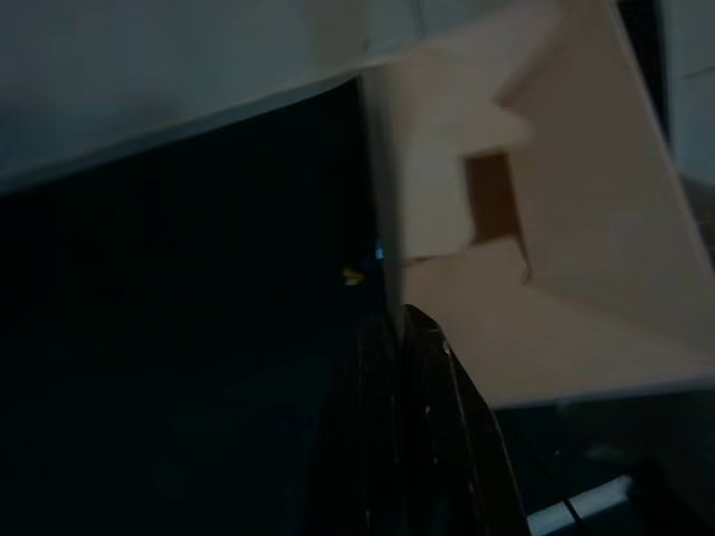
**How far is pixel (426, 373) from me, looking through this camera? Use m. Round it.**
Roughly 0.08 metres from the viewpoint.

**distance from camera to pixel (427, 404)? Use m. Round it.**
The camera is 0.07 metres from pixel (427, 404).

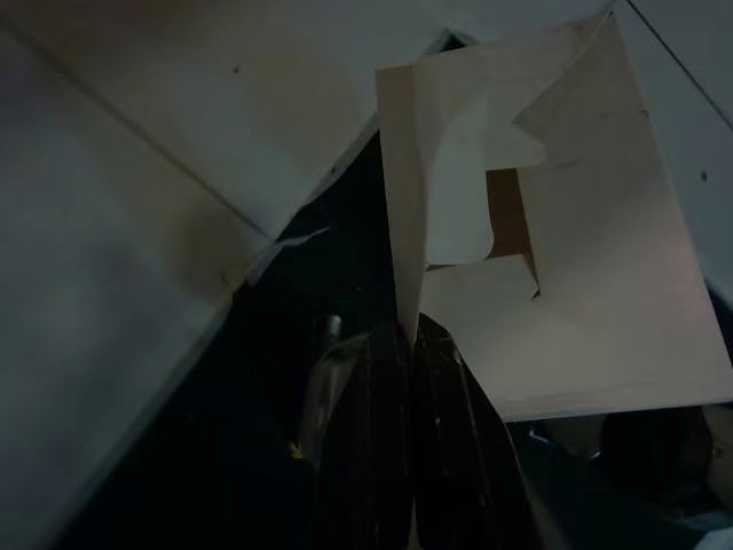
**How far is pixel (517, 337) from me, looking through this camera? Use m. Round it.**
Roughly 0.12 metres from the viewpoint.

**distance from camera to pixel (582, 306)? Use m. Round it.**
The camera is 0.12 metres from pixel (582, 306).

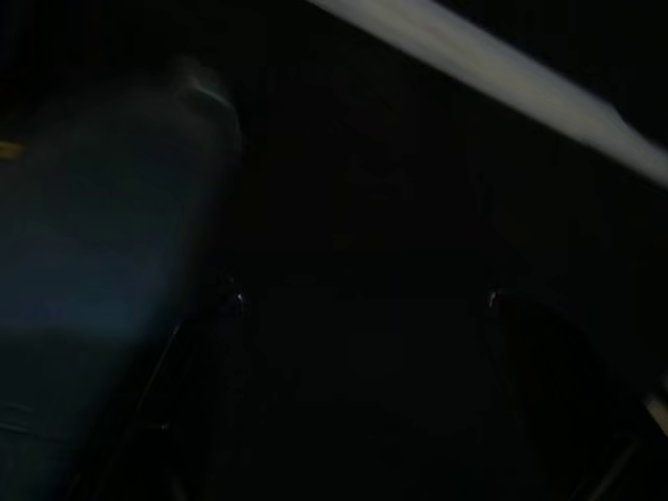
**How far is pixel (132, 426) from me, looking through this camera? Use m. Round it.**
Roughly 0.06 metres from the viewpoint.

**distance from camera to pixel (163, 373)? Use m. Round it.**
The camera is 0.07 metres from pixel (163, 373).

